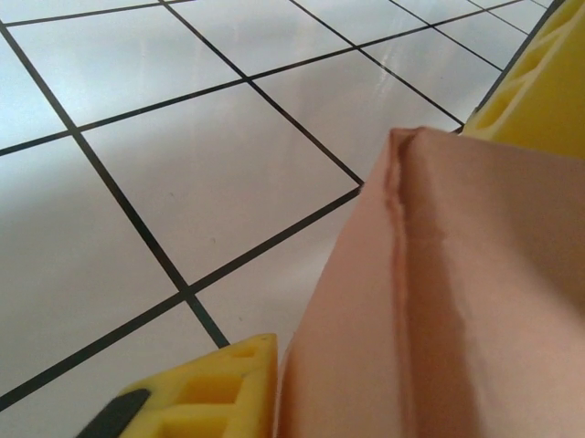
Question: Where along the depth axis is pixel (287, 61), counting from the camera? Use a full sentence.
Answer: The scene depth at pixel (287, 61) is 23.8 cm.

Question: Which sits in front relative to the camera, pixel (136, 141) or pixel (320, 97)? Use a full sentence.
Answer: Comparing how far pixel (136, 141) and pixel (320, 97) are from the camera, the nearer is pixel (136, 141).

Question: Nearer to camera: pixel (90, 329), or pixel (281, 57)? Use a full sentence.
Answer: Comparing how far pixel (90, 329) and pixel (281, 57) are from the camera, the nearer is pixel (90, 329).

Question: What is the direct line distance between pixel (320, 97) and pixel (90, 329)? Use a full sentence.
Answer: A straight line from pixel (320, 97) to pixel (90, 329) would be 17.3 cm long.

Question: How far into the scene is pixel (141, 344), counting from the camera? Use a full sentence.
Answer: Looking through the camera, pixel (141, 344) is about 11.8 cm away.

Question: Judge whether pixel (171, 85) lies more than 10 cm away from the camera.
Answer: Yep.

